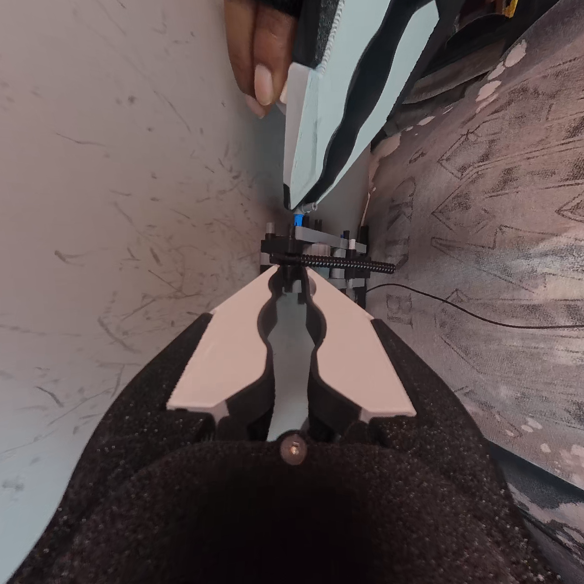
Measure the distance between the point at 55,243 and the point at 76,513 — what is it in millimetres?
107

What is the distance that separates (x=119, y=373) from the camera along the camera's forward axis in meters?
0.127

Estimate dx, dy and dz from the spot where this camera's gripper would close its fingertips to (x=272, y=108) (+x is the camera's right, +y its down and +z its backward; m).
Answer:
(-0.015, -0.130, -0.040)

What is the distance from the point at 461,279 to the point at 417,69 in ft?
0.546

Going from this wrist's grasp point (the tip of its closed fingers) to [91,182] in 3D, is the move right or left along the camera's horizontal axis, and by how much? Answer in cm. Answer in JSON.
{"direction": "left", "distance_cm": 9.3}

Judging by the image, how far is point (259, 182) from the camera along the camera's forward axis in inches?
7.40

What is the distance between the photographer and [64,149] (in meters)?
0.107

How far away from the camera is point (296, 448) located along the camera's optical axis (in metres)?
0.053

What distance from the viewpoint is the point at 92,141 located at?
0.113 metres

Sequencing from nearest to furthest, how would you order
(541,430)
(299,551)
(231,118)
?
(299,551) < (231,118) < (541,430)

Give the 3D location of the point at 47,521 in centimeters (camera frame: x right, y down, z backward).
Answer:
(-11.0, 10.3, -11.0)

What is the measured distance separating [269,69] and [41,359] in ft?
0.522

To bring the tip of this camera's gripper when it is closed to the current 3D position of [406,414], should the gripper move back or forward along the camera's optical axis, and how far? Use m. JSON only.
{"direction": "back", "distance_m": 0.090}

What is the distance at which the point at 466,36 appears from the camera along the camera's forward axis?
2.429 feet

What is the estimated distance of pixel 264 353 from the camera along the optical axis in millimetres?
79

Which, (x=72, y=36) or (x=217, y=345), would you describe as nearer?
(x=217, y=345)

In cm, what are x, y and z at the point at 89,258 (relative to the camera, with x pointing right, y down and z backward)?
(-9.5, -1.6, -11.5)

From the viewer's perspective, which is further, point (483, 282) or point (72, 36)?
point (483, 282)

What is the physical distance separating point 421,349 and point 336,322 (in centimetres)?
20.0

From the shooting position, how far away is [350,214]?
0.962 ft

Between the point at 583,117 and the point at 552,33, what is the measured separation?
0.084 m

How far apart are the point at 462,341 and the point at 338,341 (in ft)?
0.649

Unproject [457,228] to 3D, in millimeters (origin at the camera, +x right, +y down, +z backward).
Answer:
(150, -58, -222)

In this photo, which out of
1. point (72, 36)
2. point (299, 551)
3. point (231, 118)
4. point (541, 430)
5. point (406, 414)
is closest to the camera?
point (299, 551)

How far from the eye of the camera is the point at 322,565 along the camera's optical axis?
0.124 ft

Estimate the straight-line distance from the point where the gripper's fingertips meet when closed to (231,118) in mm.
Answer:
112

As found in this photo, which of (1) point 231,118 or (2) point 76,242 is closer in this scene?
(2) point 76,242
